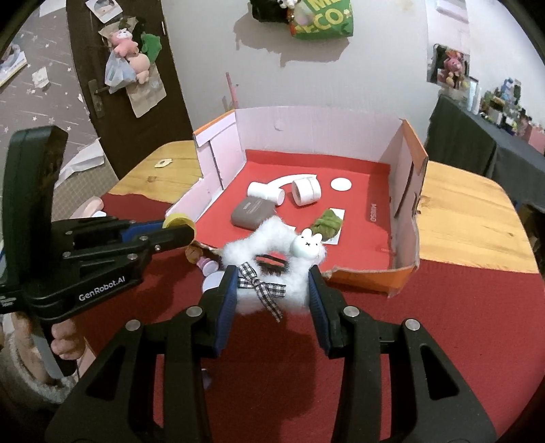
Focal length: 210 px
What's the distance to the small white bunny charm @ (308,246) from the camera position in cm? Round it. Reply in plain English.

Somewhere near 11 centimeters.

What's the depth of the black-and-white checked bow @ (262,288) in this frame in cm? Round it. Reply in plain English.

11 centimeters from the camera.

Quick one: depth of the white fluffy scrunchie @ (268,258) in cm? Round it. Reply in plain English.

About 13 centimeters from the camera.

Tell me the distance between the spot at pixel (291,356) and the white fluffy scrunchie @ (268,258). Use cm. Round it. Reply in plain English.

My estimate is 10 centimeters.

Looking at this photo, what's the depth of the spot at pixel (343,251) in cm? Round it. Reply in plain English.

Close to 22 centimeters.

